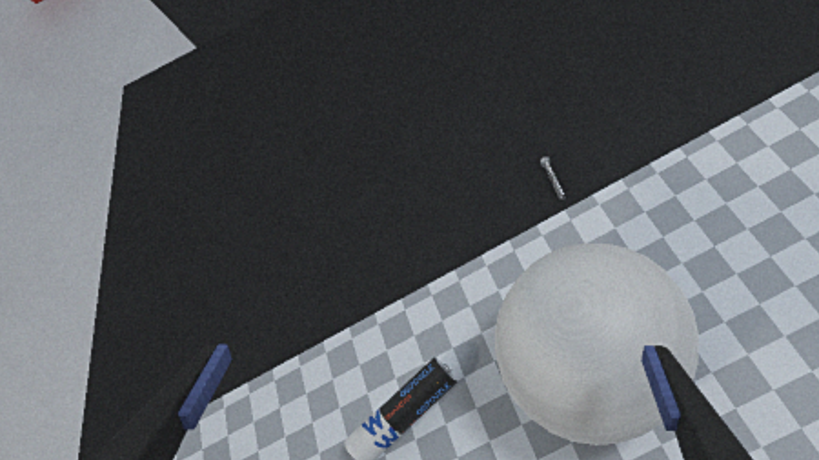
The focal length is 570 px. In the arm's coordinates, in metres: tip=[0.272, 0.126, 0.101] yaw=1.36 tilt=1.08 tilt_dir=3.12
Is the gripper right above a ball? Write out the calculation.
Ball: pixel (592, 340)
Where the gripper would land if it went straight down: (539, 431)
Error right in the picture ≈ 0.031 m
Error up in the picture ≈ 0.012 m
Picture right, in the arm's axes = (cos(yaw), sin(yaw)) = (cos(1.36), sin(1.36)) = (0.209, 0.978)
Picture up, in the arm's axes = (-sin(yaw), cos(yaw)) = (-0.978, 0.209)
Move = error right * picture right + error up * picture up = 0.031 * (0.209, 0.978) + 0.012 * (-0.978, 0.209) = (-0.005, 0.033) m
Goal = tip + move = (0.272, 0.126) + (-0.005, 0.033) = (0.267, 0.159) m
Length of the move = sqrt((-0.005)^2 + 0.033^2) = 0.033 m
Lined up (within 0.02 m)? 0.033 >= 0.02, so no
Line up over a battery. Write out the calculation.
Battery: pixel (399, 411)
Where the gripper would land if it went straight down: (539, 431)
Error right in the picture ≈ -0.053 m
Error up in the picture ≈ 0.008 m
Picture right, in the arm's axes = (cos(yaw), sin(yaw)) = (cos(1.36), sin(1.36)) = (0.209, 0.978)
Picture up, in the arm's axes = (-sin(yaw), cos(yaw)) = (-0.978, 0.209)
Move = error right * picture right + error up * picture up = -0.053 * (0.209, 0.978) + 0.008 * (-0.978, 0.209) = (-0.019, -0.050) m
Goal = tip + move = (0.272, 0.126) + (-0.019, -0.050) = (0.253, 0.076) m
Length of the move = sqrt((-0.019)^2 + (-0.050)^2) = 0.053 m
Lined up before moving (within 0.02 m)? 0.053 >= 0.02, so no
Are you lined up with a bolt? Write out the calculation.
Bolt: pixel (552, 177)
Where the gripper would land if it went straight down: (539, 431)
Error right in the picture ≈ 0.012 m
Error up in the picture ≈ 0.116 m
Picture right, in the arm's axes = (cos(yaw), sin(yaw)) = (cos(1.36), sin(1.36)) = (0.209, 0.978)
Picture up, in the arm's axes = (-sin(yaw), cos(yaw)) = (-0.978, 0.209)
Move = error right * picture right + error up * picture up = 0.012 * (0.209, 0.978) + 0.116 * (-0.978, 0.209) = (-0.111, 0.036) m
Goal = tip + move = (0.272, 0.126) + (-0.111, 0.036) = (0.161, 0.162) m
Length of the move = sqrt((-0.111)^2 + 0.036^2) = 0.117 m
Lined up (within 0.02 m)? 0.117 >= 0.02, so no
